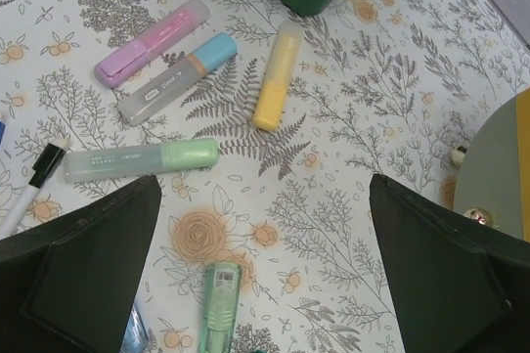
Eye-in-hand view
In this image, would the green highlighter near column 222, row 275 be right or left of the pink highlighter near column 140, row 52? Right
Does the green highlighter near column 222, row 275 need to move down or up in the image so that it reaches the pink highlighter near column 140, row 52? Up
